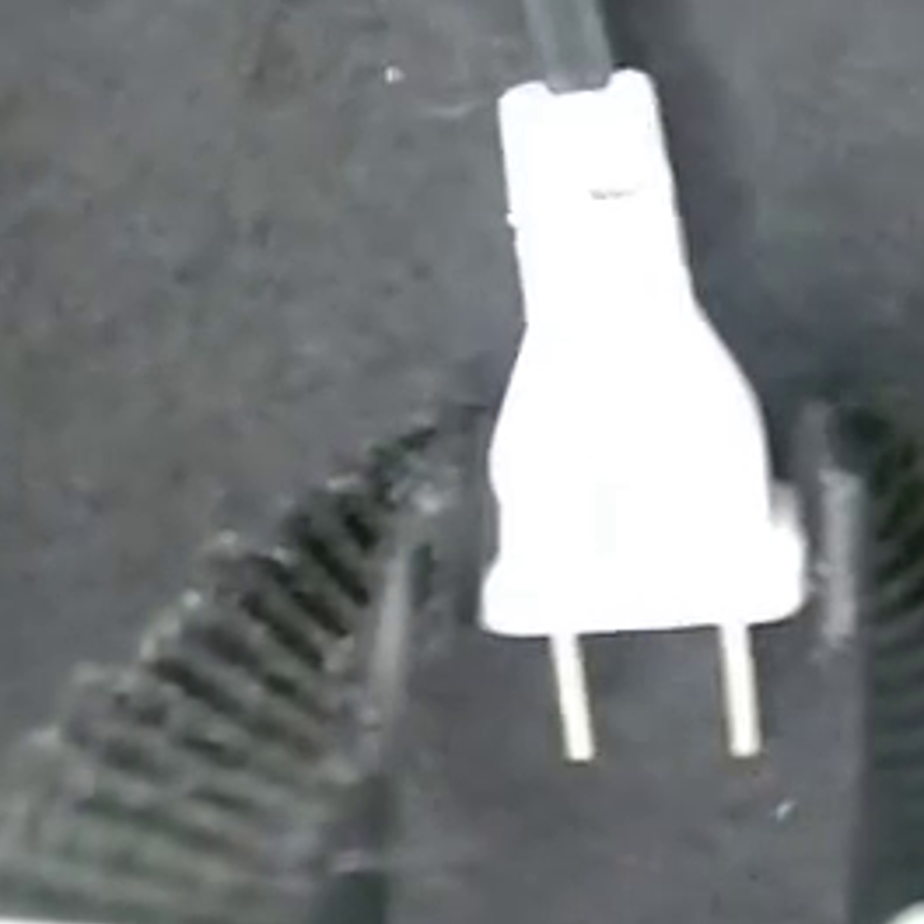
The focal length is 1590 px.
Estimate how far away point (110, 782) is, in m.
0.090
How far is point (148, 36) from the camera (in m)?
0.109
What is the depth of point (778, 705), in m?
0.126
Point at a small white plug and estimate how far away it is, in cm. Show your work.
Position in the image: (645, 512)
Endpoints: (644, 78), (644, 628)
Span in pixels = 628 − 78 = 550 px
Real span ≈ 3.8 cm
Depth = focal length × real span / span in pixels = 1590 × 3.8 / 550 = 11.0 cm
